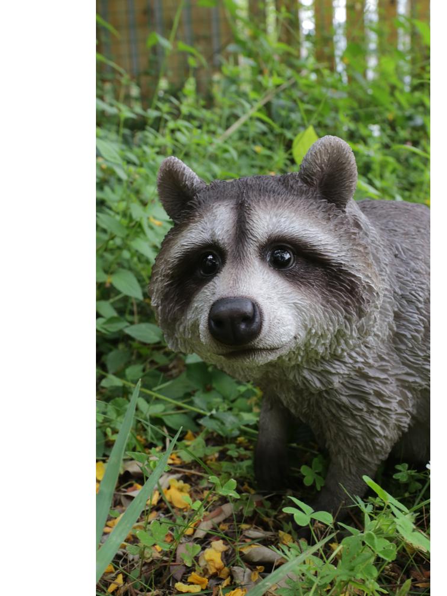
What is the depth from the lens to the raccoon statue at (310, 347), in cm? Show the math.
Edge pixels: (334, 136), (334, 515)
Physical size parallel to the image plane ~ 24.5 cm
Size in the image = 515 - 136 = 379 px
Focal length ~ 710 px
Distance from the camera = focal length * physical size / size in the image = 710 * 24.5 / 379 = 45.9 cm
